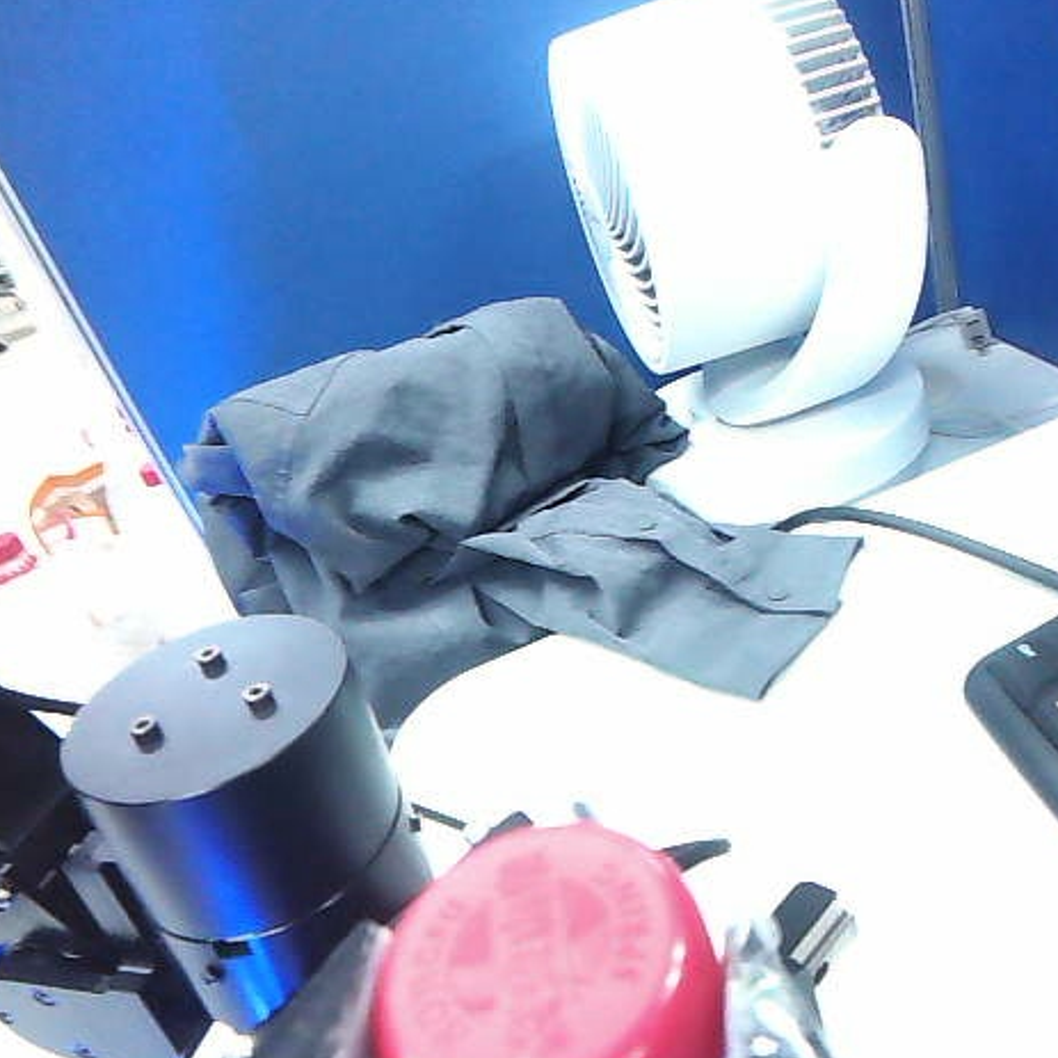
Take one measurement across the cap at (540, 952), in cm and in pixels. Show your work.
True size ≈ 2.9 cm
Edges: (382, 952), (714, 952)
Size in the image = 714 - 382 = 332 px
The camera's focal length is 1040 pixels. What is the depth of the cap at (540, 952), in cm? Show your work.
Distance from the camera = focal length · true size / size in the image = 1040 · 2.9 / 332 = 9.1 cm
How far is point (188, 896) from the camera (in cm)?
20.4
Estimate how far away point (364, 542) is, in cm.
51.3
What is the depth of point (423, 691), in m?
0.512
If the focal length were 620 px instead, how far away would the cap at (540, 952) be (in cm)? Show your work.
Distance from the camera = focal length · true size / size in the image = 620 · 2.9 / 332 = 5.4 cm
